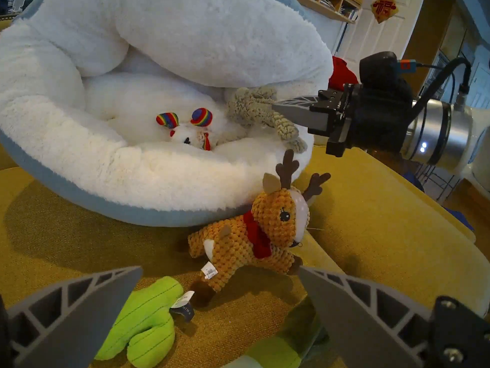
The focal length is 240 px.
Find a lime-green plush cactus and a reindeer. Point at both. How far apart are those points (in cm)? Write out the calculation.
Lime-green plush cactus: at (143, 326), depth ≈ 21.0 cm
Reindeer: at (258, 238), depth ≈ 27.9 cm
Offset in the image plane ≈ 13.5 cm
Depth offset = 27.9 − 21.0 = 6.9 cm
Distance = √(offset in the image plane² + depth offset²) = √(13.5² + 6.9²) = 15.2 cm
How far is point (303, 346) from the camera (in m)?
0.210
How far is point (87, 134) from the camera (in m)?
0.256
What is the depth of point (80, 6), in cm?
23.5
